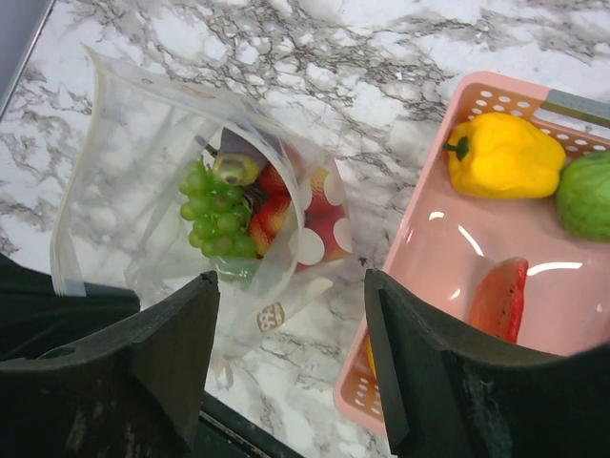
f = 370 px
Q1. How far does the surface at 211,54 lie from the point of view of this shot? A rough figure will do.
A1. 437 millimetres

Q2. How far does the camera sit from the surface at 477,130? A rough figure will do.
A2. 303 millimetres

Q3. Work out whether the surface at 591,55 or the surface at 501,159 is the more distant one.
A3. The surface at 591,55

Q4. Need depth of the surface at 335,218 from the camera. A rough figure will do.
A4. 311 millimetres

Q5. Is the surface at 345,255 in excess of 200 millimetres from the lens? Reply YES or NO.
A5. YES

